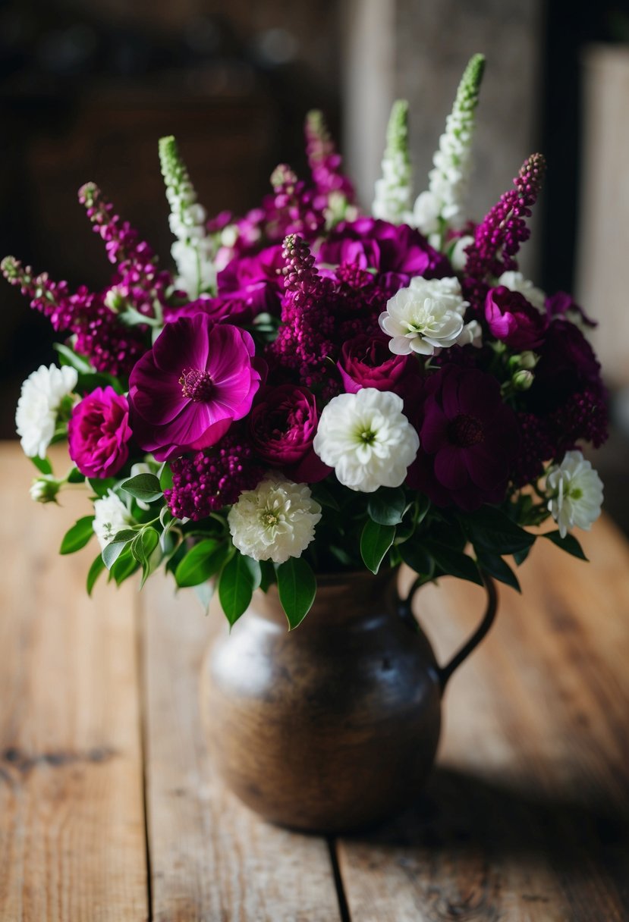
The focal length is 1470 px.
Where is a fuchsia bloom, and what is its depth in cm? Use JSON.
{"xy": [192, 385], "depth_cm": 89.2}
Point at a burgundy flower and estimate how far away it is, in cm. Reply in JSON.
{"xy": [464, 439], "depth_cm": 89.0}
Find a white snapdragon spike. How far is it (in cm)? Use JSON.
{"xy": [451, 158], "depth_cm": 101.6}
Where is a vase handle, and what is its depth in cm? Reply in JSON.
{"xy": [474, 636], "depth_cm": 104.9}
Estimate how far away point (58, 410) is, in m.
0.97
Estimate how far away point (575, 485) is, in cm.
95.2
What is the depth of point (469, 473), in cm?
89.1
